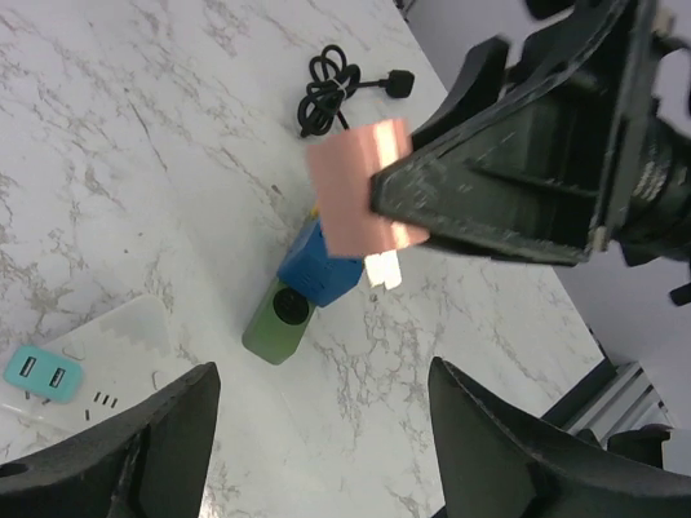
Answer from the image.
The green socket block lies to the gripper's left.
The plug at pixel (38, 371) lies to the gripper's left.
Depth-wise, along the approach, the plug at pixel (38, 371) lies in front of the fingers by 9.1 cm.
